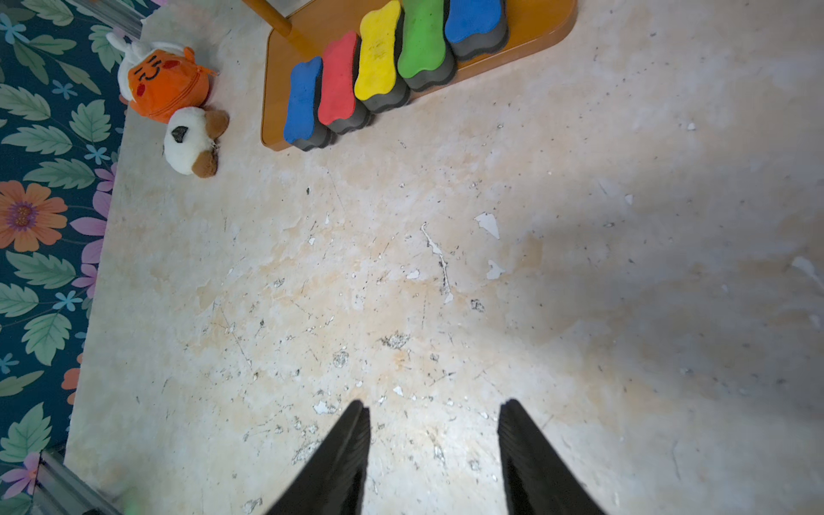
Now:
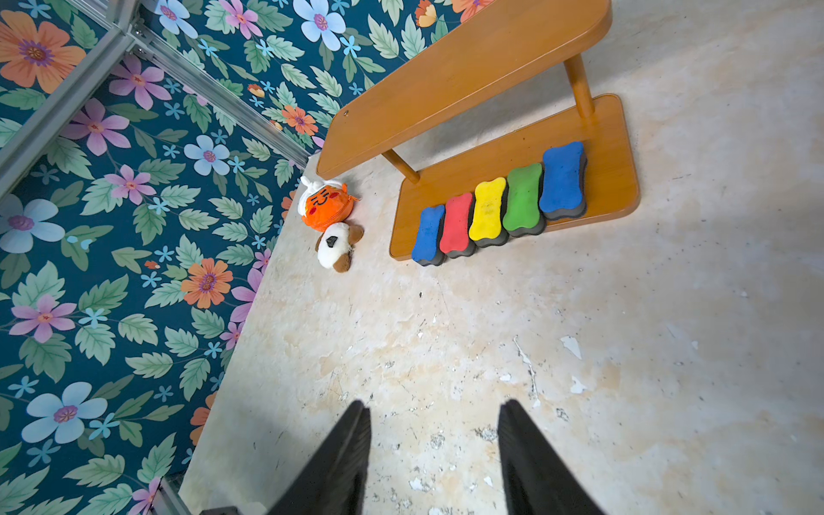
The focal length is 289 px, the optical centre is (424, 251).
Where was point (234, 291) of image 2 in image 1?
[76, 224]
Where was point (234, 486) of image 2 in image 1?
[124, 445]
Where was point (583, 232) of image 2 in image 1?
[504, 74]
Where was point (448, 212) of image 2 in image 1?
[326, 65]
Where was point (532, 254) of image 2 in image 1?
[441, 115]
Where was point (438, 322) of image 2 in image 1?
[332, 222]
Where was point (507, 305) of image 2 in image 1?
[412, 186]
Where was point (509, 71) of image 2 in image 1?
out of view
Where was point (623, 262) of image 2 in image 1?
[551, 107]
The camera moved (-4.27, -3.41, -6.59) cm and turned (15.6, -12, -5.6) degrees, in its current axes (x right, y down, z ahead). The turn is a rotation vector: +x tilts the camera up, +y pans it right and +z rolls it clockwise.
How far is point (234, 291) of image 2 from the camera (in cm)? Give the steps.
Match in image 1: (76, 224)
Lens distortion: small
With the camera's turn undone = (76, 224) rotated by (-15.6, 12, 5.6) degrees = (196, 276)
Disparity in x = 196 − 234 = -38 px
Pixels from centre = 196 − 424 = -228 px
Depth = (focal length × move right − pixels from centre × move ahead) ÷ disparity = (289 × (-4.27) − (-228) × (-6.59)) ÷ (-38) = (-1234.03 − 1502.52) ÷ (-38) = -2736.55 ÷ (-38) = 72.0 cm
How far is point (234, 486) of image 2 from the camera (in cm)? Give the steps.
Match in image 1: (124, 445)
Lens distortion: small, but non-square pixels can throw off triangulation
Estimated depth ≈ 43.2 cm
